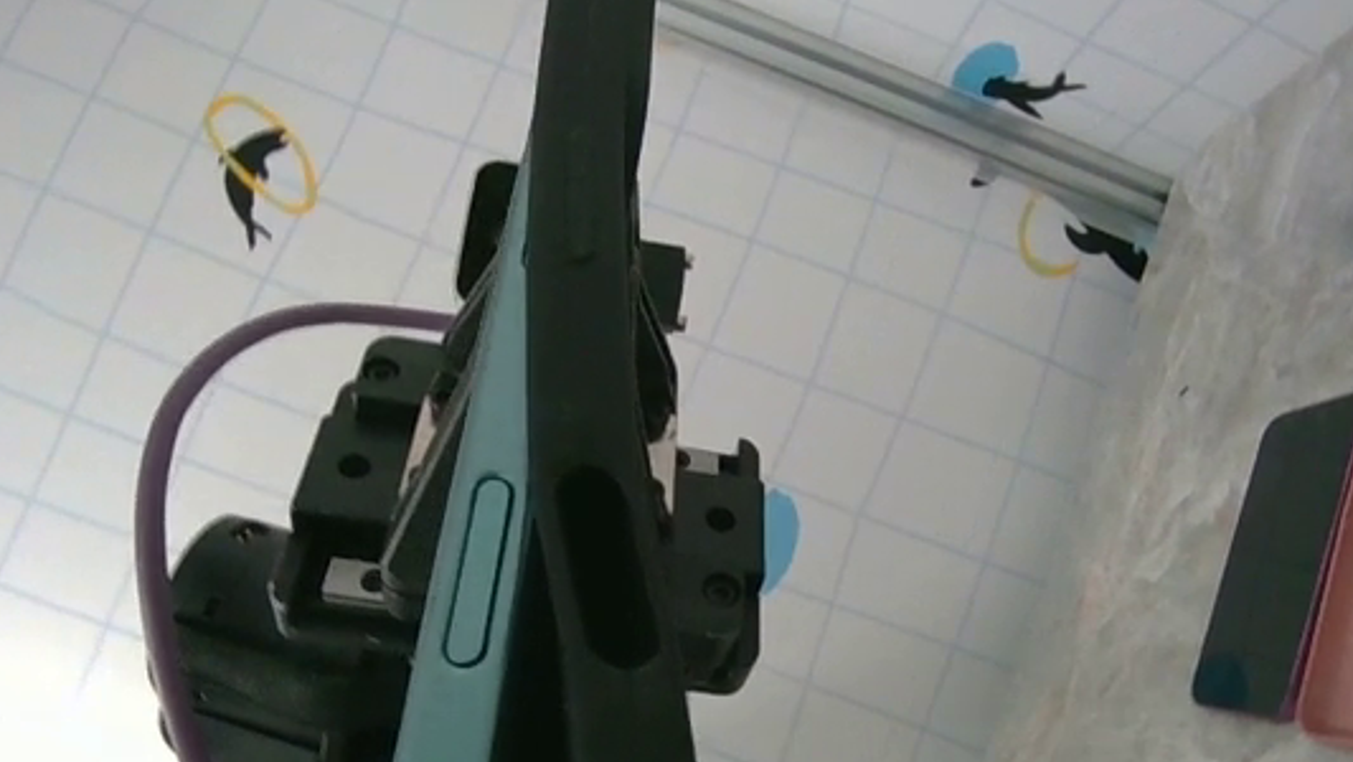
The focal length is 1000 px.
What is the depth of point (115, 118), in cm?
75.7
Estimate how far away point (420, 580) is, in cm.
18.4
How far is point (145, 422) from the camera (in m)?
0.734
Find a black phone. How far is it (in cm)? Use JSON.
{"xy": [1255, 654], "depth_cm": 42.9}
